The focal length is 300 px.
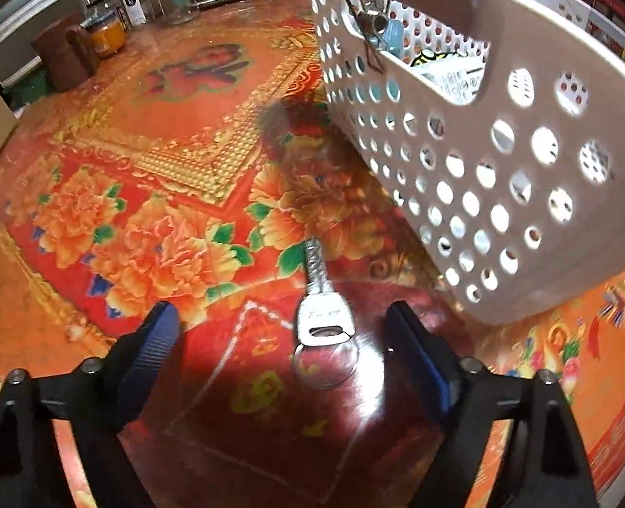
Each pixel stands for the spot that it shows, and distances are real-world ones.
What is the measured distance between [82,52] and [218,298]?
0.43 m

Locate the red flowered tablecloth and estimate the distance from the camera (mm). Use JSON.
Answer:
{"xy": [173, 190], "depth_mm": 176}

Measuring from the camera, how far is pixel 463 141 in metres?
0.08

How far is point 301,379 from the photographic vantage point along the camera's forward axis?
0.12m

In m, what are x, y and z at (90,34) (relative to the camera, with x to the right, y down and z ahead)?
(-0.337, -0.333, 0.261)

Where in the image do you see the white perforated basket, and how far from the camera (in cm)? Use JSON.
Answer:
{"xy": [481, 151], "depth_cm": 7.1}

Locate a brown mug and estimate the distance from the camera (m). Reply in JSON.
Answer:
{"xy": [65, 50], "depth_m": 0.231}

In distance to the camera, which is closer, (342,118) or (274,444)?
(274,444)

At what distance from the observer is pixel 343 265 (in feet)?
0.49

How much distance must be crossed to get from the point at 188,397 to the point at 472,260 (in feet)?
0.45

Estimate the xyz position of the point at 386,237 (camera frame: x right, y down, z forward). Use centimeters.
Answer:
(4.0, -0.8, 15.5)

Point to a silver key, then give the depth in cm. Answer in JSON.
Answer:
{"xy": [322, 305], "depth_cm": 13.2}

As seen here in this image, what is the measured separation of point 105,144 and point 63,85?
0.824 feet

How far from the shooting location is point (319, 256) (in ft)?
0.49

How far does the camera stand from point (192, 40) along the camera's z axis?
295 millimetres

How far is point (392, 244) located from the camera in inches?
6.02

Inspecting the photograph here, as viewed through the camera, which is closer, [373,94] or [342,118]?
[373,94]

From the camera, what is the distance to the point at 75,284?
0.15 m

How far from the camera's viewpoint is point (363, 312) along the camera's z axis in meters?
0.14

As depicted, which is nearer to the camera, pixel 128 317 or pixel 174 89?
pixel 128 317

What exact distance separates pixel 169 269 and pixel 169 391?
67mm
